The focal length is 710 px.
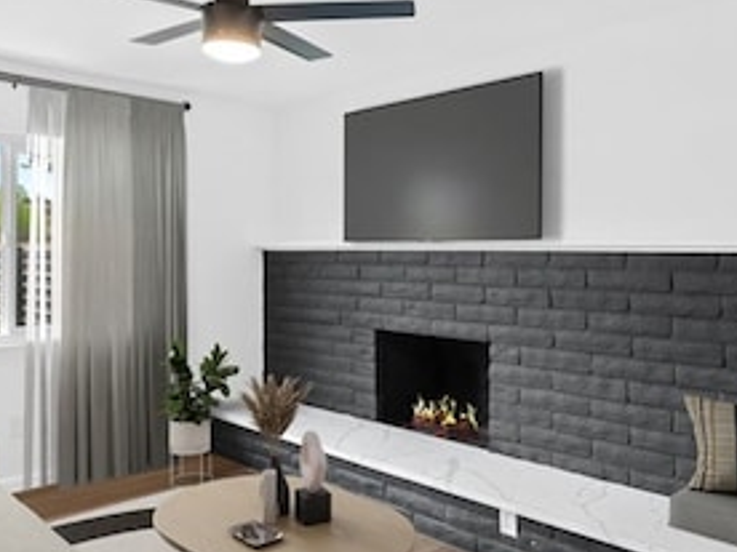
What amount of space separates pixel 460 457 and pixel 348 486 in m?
0.65

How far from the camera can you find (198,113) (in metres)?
4.78

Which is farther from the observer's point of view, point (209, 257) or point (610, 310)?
point (209, 257)

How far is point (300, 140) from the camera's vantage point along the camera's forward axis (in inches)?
198

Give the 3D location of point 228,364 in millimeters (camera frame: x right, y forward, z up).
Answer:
(-964, 5006, -605)

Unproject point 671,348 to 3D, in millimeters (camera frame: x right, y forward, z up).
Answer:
(1356, 3132, -317)

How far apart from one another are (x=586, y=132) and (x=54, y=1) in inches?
97.8

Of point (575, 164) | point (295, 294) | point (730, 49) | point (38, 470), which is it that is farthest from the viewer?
point (295, 294)

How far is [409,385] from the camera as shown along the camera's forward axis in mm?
4570

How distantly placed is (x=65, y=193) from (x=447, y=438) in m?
2.64

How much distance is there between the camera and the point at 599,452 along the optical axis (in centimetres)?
338

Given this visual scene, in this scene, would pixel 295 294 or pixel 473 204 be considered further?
pixel 295 294

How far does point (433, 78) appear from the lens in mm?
4070

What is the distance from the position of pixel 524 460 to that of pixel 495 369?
488 millimetres

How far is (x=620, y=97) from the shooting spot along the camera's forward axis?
129 inches

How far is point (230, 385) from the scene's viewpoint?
501 cm

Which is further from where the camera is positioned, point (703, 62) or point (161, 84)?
point (161, 84)

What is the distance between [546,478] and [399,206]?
173 cm

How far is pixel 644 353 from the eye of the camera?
10.6ft

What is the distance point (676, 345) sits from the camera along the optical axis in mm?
3115

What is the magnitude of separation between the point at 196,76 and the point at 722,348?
3.25m

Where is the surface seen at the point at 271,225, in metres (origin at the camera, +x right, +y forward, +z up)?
(-0.71, 5.27, 0.38)

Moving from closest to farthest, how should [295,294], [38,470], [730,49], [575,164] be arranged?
[730,49], [575,164], [38,470], [295,294]
